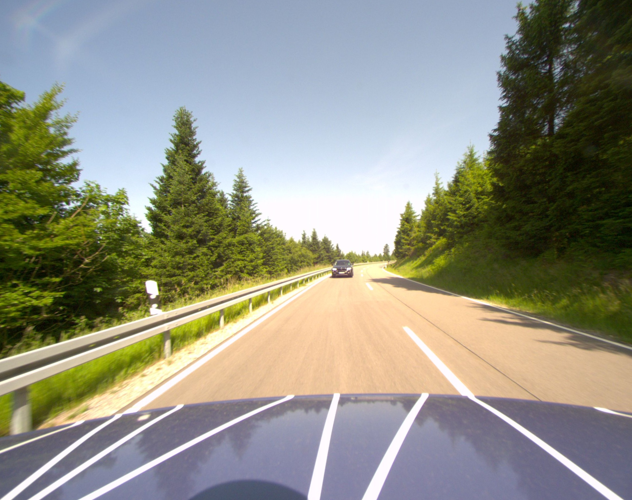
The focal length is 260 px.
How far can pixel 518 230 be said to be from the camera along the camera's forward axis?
1189 cm

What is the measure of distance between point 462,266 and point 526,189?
703 centimetres

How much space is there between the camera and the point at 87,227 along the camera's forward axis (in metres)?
7.55

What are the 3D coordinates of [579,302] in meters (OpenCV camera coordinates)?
(8.33, 1.67, 7.49)

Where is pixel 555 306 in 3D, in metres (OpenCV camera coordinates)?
(8.23, 1.95, 8.19)

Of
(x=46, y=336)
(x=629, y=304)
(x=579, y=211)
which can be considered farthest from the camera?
(x=46, y=336)

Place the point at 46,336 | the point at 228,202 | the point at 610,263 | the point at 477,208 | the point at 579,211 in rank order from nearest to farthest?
the point at 610,263 → the point at 579,211 → the point at 46,336 → the point at 477,208 → the point at 228,202

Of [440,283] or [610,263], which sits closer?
[610,263]

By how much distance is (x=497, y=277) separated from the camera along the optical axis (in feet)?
41.2

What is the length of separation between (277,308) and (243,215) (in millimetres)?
16103

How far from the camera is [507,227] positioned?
12.0 metres

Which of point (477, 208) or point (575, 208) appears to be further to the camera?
point (477, 208)

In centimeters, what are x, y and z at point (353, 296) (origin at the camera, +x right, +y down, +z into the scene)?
(176, 218, 1191)

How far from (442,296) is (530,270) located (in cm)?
415

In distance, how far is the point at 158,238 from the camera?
1978cm

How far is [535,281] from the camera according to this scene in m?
10.1

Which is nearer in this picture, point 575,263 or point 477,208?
point 575,263

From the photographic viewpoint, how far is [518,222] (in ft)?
39.5

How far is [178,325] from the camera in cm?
497

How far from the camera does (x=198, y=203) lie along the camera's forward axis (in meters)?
20.7

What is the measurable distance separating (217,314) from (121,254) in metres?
6.95

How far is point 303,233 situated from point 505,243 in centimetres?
5181

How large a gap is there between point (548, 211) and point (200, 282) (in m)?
19.1
